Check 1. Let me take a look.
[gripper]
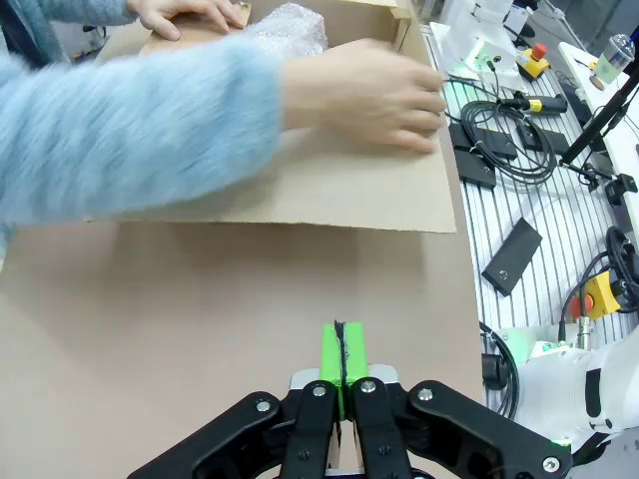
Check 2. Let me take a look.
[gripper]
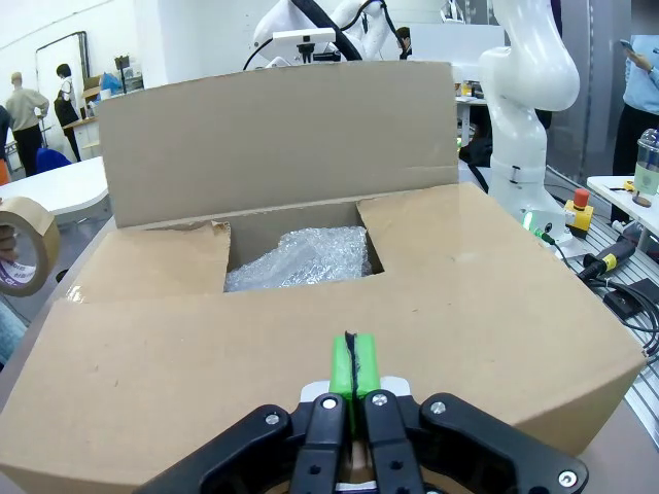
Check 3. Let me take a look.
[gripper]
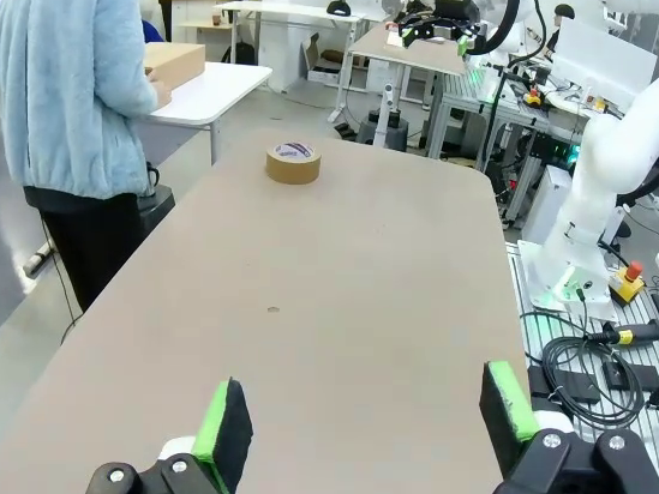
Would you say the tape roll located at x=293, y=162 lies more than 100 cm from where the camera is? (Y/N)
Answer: N
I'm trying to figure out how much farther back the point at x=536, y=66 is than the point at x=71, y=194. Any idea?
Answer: approx. 172.2 cm
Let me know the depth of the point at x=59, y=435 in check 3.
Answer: approx. 38.0 cm
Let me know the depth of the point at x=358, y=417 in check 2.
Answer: approx. 11.5 cm
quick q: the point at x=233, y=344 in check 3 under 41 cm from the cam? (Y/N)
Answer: N
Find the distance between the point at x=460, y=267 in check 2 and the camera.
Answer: approx. 22.7 cm
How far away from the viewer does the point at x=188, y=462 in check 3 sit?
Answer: approx. 9.5 cm
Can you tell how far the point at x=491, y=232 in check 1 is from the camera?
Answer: approx. 59.9 cm
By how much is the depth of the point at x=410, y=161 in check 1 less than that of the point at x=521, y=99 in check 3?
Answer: 195.5 cm
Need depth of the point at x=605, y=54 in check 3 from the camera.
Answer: approx. 179.2 cm
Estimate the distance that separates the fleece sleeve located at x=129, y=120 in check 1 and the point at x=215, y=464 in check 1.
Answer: approx. 19.8 cm
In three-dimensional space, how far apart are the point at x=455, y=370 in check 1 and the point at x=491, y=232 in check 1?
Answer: approx. 33.5 cm
